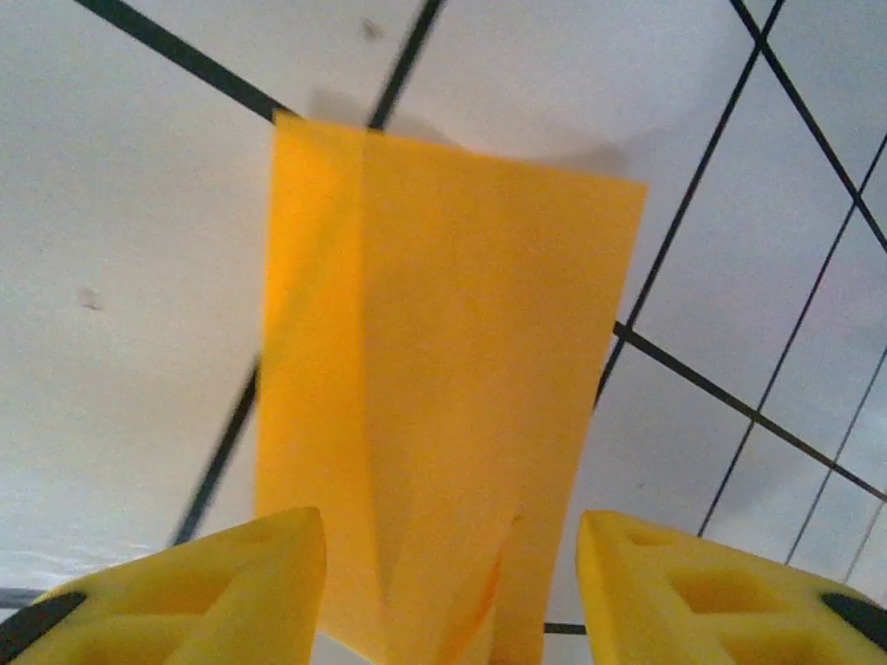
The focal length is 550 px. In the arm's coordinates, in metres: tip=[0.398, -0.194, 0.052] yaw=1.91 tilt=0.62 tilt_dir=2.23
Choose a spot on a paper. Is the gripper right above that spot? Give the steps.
Paper: at (444, 374)
Going straight down, the gripper lands at: (356, 450)
Offset right in the image ≈ 0.023 m
Offset up in the image ≈ 0.014 m
Image right, in the arm's axes = (cos(yaw), sin(yaw)) = (cos(1.91), sin(1.91)) = (-0.333, 0.943)
Image up, in the arm's axes = (-sin(yaw), cos(yaw)) = (-0.943, -0.333)
Move = offset right * image right + offset up * image up = 0.023 * (-0.333, 0.943) + 0.014 * (-0.943, -0.333) = (-0.021, 0.017) m
New position = tip + move = (0.398, -0.194) + (-0.021, 0.017) = (0.377, -0.177) m
Length of the move = sqrt((-0.021)^2 + 0.017^2) = 0.027 m
Lined up (within 0.02 m)? 0.027 >= 0.02, so no
